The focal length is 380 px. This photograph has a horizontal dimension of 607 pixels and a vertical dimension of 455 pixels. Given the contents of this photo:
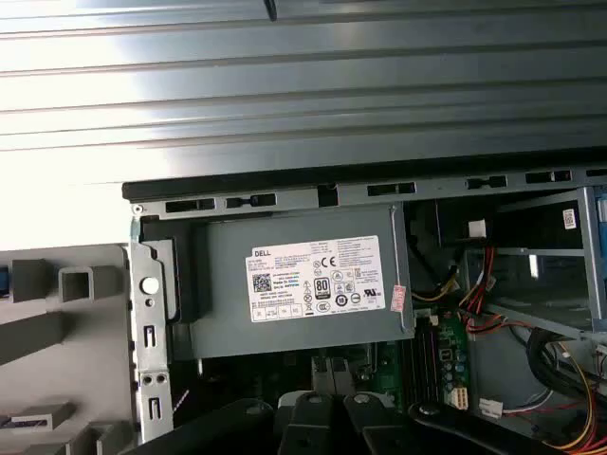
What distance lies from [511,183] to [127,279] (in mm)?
338

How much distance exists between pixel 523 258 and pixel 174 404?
1.109 ft

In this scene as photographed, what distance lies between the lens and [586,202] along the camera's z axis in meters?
0.215

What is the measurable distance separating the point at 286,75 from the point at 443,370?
12.90 inches

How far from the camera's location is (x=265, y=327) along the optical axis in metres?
0.214

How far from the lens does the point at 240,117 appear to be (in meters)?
0.379

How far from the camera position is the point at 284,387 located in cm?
34.1

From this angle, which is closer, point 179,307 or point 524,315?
point 179,307

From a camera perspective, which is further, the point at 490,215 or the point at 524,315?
the point at 524,315

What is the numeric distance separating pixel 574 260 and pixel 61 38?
1.846 feet

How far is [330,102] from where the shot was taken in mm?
383

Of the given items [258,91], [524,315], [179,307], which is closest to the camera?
[179,307]

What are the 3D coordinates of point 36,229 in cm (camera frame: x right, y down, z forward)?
(-26.5, -0.3, 36.9)

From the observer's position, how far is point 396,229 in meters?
0.218

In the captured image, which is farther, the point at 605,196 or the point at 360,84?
the point at 360,84

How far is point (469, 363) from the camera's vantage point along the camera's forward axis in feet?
1.192

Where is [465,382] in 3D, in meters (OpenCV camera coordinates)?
(0.154, 0.142, 0.353)

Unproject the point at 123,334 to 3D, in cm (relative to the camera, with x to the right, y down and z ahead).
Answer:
(-17.5, 9.9, 36.3)

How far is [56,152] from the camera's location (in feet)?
1.223

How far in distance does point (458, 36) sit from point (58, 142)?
1.396 ft

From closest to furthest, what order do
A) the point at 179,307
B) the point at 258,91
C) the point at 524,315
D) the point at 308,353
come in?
the point at 179,307, the point at 524,315, the point at 308,353, the point at 258,91

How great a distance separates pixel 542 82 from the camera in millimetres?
391

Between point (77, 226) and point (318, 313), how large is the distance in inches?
11.22
